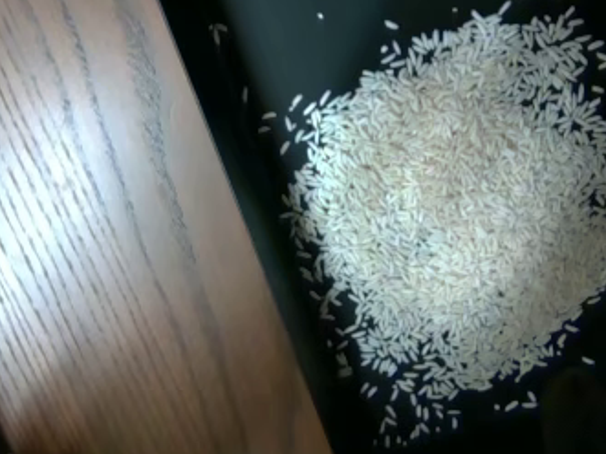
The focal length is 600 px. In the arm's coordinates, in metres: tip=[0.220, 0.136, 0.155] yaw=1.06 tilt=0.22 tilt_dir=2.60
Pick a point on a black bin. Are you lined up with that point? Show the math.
Black bin: pixel (242, 138)
Spot straight below the gripper: (258, 182)
Error right in the picture ≈ -0.006 m
Error up in the picture ≈ 0.019 m
Picture right, in the arm's axes = (cos(yaw), sin(yaw)) = (cos(1.06), sin(1.06)) = (0.489, 0.872)
Picture up, in the arm's axes = (-sin(yaw), cos(yaw)) = (-0.872, 0.489)
Move = error right × picture right + error up × picture up = -0.006 × (0.489, 0.872) + 0.019 × (-0.872, 0.489) = (-0.020, 0.004) m
Goal = tip + move = (0.220, 0.136) + (-0.020, 0.004) = (0.200, 0.140) m
Distance to move = √((-0.020)² + 0.004²) = 0.02040 m
Lined up (within 0.02 m)? 0.02040 ≥ 0.02, so no
